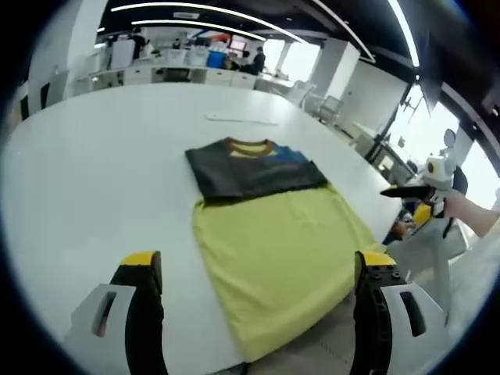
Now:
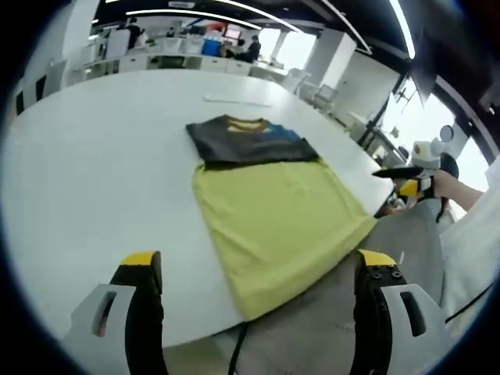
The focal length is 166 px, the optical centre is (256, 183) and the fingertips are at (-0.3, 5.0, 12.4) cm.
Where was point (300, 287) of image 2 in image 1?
[304, 327]
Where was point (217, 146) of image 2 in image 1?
[218, 177]
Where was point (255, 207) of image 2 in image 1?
[258, 248]
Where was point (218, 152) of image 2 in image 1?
[219, 185]
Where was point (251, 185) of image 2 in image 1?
[254, 222]
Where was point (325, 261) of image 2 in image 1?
[331, 299]
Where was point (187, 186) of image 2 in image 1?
[185, 223]
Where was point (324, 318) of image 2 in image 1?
[327, 353]
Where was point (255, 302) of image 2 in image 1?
[257, 346]
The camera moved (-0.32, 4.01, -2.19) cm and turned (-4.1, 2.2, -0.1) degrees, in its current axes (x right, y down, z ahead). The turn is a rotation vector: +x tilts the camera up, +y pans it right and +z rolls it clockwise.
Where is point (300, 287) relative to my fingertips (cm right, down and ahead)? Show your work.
Match in image 1: (304, 327)
Lens distortion: too large to triangulate
Depth: about 18.6 cm
Right of the camera: about 5.8 cm
Down from the camera: about 13.9 cm
From the fingertips = (right, down, depth) - fingertips = (5.8, 13.9, 18.6) - (-0.3, 5.0, 12.4) = (6.1, 8.9, 6.2) cm
Would the fingertips close on that exact spot? no
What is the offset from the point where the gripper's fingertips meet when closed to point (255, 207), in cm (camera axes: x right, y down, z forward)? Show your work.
Match in image 1: (258, 248)
Lens distortion: too large to triangulate
Depth: about 25.6 cm
Right of the camera = (x - centre x) * depth / focal length = (255 - 256) * 25.6 / 166 = -0.2 cm
Down from the camera = (y - centre y) * depth / focal length = (207 - 183) * 25.6 / 166 = 3.7 cm
From the fingertips = (right, down, depth) - fingertips = (-0.2, 3.7, 25.6) - (-0.3, 5.0, 12.4) = (0.1, -1.3, 13.2) cm
Would the fingertips close on that exact spot? no
